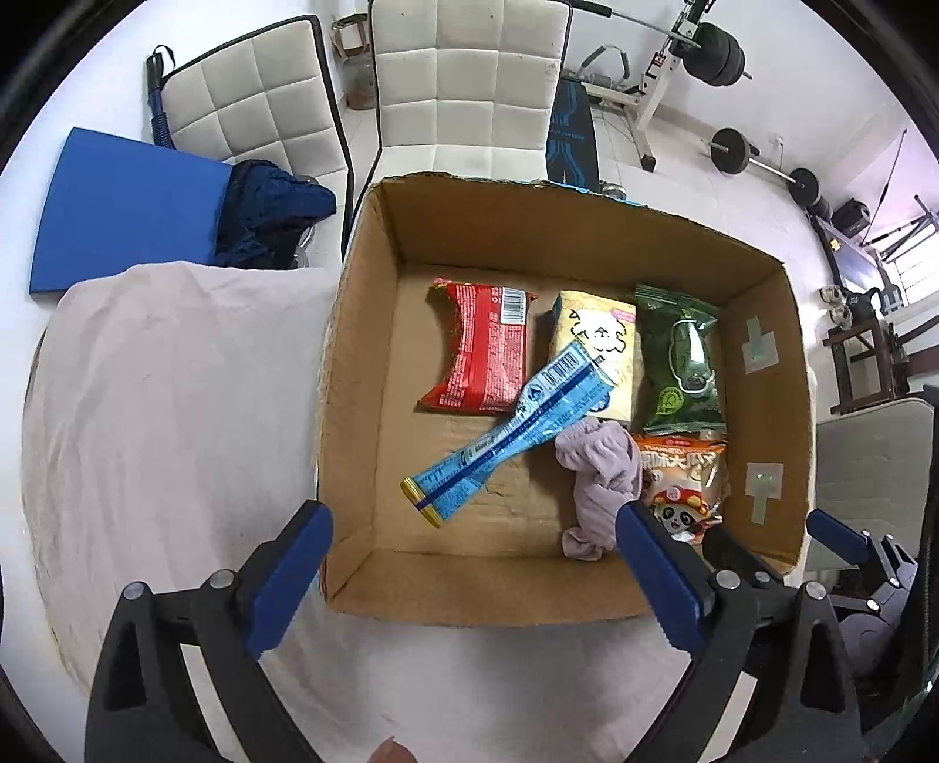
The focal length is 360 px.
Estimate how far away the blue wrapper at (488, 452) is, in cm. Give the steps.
Actual size ≈ 16.9 cm
Endpoints: (418, 510), (602, 359)
Apparent size = √((602 - 418)² + (510 - 359)²) = 238 px
Distance = focal length · actual size / apparent size = 360 · 16.9 / 238 = 25.6 cm
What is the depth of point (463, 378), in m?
0.240
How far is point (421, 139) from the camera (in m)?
0.668
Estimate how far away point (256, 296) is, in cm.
27.5
